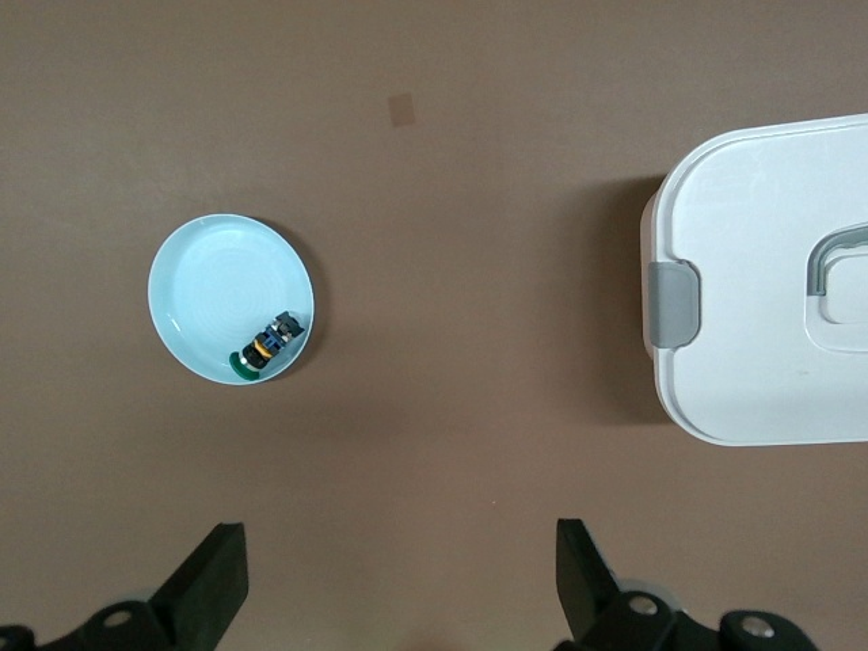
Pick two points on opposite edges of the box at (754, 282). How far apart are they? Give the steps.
Physical size ≈ 23.5 cm
Edge pixels: (754, 128), (754, 445)
Apparent size = 445 − 128 = 317 px
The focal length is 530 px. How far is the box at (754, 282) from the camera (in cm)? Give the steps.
Depth = focal length × physical size / apparent size = 530 × 23.5 / 317 = 39.3 cm
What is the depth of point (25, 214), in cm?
58.1
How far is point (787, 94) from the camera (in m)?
0.49
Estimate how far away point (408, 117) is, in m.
0.53
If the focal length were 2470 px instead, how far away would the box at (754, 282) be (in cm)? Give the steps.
Depth = focal length × physical size / apparent size = 2470 × 23.5 / 317 = 183.1 cm
